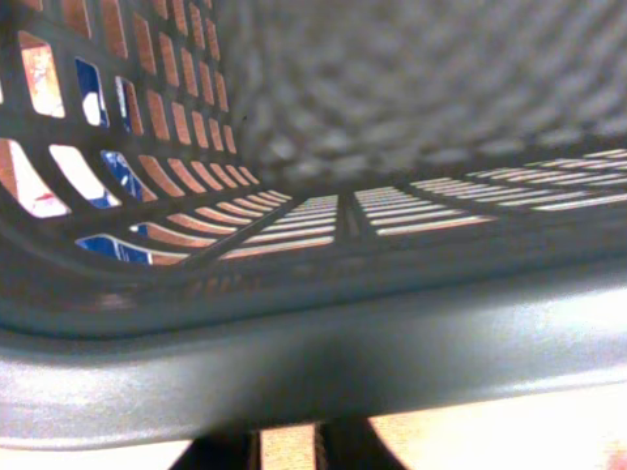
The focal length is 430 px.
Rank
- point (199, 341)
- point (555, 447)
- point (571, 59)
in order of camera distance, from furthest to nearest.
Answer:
point (555, 447)
point (571, 59)
point (199, 341)

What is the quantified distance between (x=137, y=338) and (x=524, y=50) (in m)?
0.316

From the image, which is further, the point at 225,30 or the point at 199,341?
the point at 225,30

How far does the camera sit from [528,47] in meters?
0.289

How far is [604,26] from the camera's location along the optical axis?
0.931 feet

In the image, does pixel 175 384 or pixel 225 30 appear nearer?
pixel 175 384

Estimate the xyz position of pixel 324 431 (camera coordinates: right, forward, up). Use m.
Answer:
(0.002, 0.064, -0.030)

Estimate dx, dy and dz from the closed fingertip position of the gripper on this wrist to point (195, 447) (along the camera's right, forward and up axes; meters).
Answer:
(-0.014, -0.036, 0.004)

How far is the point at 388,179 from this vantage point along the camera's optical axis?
0.301 metres

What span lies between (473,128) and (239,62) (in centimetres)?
17.2

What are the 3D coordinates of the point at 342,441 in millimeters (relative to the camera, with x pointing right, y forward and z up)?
(4, 61, -30)

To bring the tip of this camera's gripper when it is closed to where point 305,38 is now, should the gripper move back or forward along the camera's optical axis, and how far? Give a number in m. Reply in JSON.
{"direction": "forward", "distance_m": 0.205}

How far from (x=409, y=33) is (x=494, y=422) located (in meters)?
0.300

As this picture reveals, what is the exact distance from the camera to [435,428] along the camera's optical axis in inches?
13.31

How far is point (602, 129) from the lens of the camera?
28.7cm

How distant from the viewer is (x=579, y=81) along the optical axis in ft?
0.941

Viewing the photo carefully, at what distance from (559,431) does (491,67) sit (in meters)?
0.280

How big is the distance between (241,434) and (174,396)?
1.1cm

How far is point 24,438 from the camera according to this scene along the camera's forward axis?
0.061 meters

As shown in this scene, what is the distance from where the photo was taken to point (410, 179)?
0.299 meters

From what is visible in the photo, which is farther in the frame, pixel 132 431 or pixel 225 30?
pixel 225 30

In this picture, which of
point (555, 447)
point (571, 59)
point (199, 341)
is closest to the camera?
point (199, 341)

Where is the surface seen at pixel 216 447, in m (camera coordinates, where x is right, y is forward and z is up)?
(-0.014, 0.060, -0.030)

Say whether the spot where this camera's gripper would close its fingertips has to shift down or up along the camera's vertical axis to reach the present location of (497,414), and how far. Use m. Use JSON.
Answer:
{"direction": "down", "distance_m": 0.107}

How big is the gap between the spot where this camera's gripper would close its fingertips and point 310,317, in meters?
0.042

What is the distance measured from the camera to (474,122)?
0.965ft
